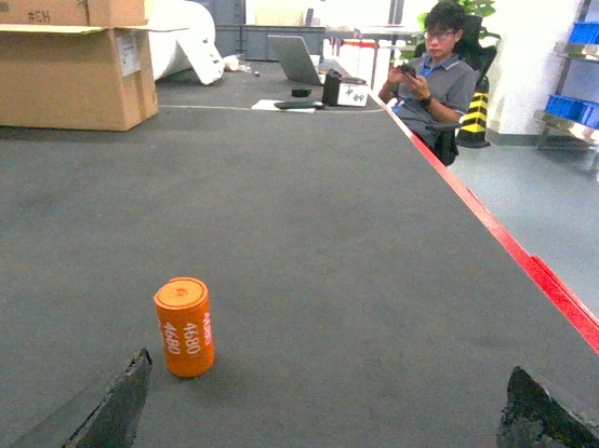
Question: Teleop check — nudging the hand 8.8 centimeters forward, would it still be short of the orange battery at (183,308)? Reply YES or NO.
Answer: YES.

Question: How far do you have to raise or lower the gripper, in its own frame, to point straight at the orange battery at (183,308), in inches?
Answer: down by 5.4

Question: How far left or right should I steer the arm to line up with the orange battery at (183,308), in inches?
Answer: left by 3.4

